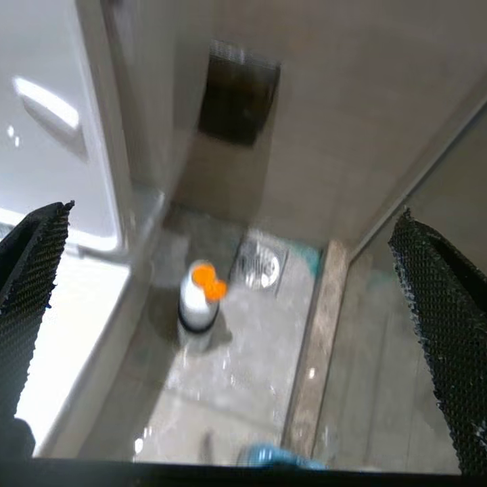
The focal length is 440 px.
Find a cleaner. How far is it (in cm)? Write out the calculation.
Location: (203, 288)
Edges: (179, 300), (217, 313)
Apparent size = √((217 - 179)² + (313 - 300)²) = 40 px
Actual size ≈ 5.7 cm
Depth = focal length × actual size / apparent size = 440 × 5.7 / 40 = 62.7 cm
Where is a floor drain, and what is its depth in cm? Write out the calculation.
Location: (260, 261)
Edges: (236, 258), (281, 273)
Apparent size = √((281 - 236)² + (273 - 258)²) = 47 px
Actual size ≈ 9.4 cm
Depth = focal length × actual size / apparent size = 440 × 9.4 / 47 = 88.0 cm
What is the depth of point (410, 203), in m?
0.63
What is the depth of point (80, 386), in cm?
38.0
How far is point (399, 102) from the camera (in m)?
0.53
